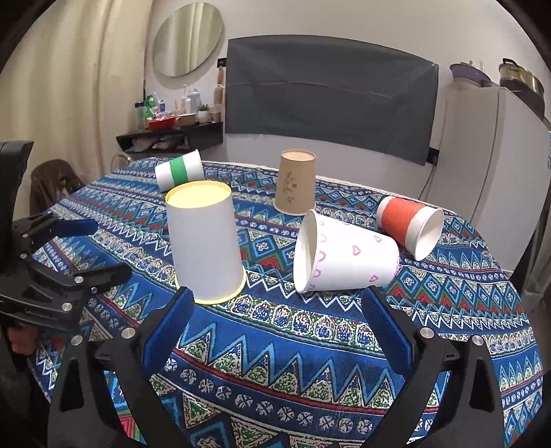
the brown cup at column 295, row 183 measured width = 0.057 m.
real length of the brown cup at column 295, row 183 = 0.101 m.
line length the red-banded cup at column 408, row 222 to the brown cup at column 295, row 183 = 0.166 m.
proximity winner the patterned tablecloth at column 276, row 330 vs the green-banded cup at column 178, row 170 = The patterned tablecloth.
the plain white paper cup at column 205, row 241 distance from lens = 0.149 m.
